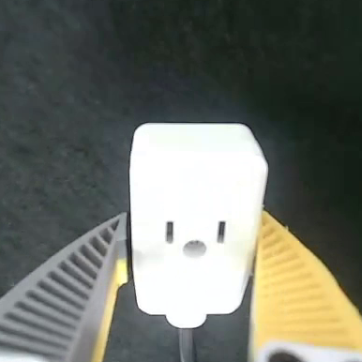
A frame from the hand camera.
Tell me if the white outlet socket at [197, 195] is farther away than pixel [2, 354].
Yes
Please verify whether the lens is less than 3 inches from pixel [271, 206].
No
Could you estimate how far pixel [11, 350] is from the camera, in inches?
It's roughly 3 inches from the lens.
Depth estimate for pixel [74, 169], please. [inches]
6 inches or so.
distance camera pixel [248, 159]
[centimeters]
Roughly 10 centimeters.
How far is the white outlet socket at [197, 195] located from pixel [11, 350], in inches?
About 2 inches apart.
